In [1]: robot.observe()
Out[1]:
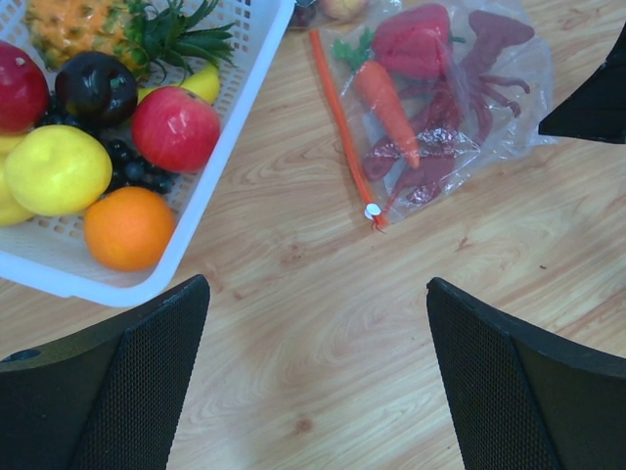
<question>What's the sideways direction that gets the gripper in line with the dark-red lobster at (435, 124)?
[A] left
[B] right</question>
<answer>B</answer>
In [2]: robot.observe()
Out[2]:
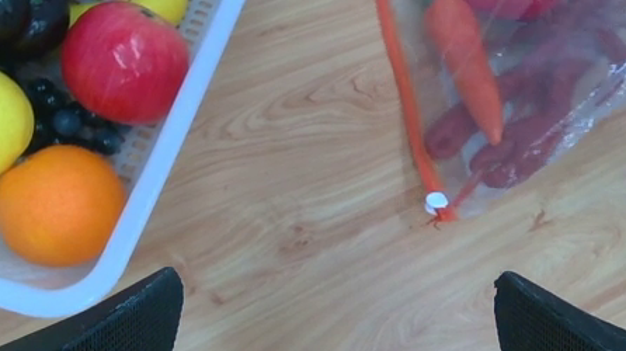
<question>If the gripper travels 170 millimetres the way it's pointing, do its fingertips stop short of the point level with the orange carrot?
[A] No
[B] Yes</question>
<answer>B</answer>
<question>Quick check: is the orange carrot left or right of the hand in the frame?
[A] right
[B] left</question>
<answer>A</answer>
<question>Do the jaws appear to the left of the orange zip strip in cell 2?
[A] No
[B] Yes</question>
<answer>B</answer>
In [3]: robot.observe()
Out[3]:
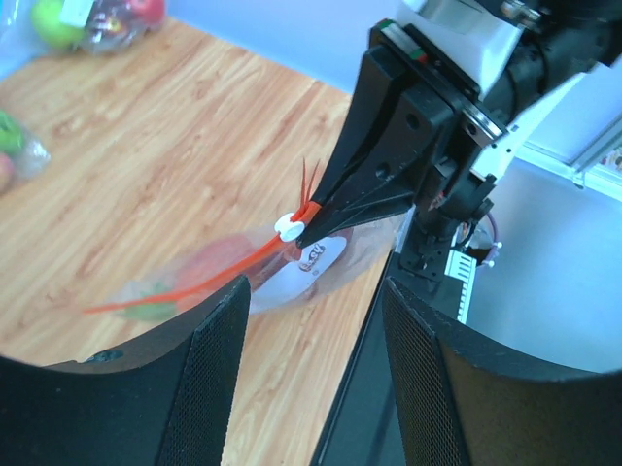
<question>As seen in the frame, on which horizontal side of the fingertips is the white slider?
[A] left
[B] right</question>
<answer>A</answer>
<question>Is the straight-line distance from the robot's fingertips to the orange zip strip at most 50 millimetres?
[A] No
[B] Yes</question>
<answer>A</answer>
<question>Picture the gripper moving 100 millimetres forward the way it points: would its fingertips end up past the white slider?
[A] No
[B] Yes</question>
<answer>B</answer>
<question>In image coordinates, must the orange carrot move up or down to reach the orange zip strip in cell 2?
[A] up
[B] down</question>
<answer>B</answer>
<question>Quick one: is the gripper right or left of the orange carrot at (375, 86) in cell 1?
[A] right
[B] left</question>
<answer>B</answer>
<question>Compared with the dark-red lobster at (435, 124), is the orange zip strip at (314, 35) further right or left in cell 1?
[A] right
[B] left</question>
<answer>B</answer>
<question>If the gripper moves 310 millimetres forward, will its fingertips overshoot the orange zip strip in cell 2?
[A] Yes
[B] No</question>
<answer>A</answer>
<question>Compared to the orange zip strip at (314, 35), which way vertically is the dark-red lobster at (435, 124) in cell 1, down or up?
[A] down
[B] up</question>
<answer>A</answer>
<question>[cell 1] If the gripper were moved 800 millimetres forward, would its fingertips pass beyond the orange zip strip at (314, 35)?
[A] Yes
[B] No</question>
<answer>A</answer>
